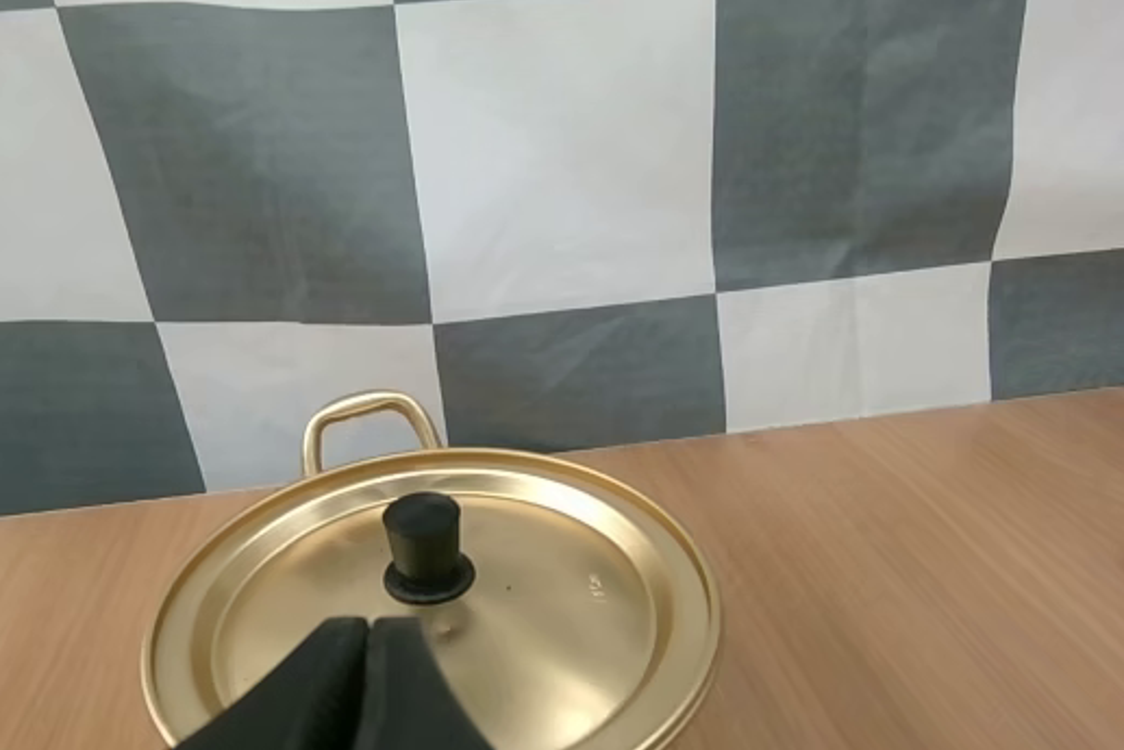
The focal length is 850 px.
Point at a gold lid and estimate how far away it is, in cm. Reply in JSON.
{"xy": [577, 646], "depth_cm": 23.9}
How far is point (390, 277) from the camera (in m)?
0.454
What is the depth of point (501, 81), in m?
0.434
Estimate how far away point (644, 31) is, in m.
0.430
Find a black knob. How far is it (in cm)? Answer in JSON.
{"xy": [429, 570], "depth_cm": 25.1}
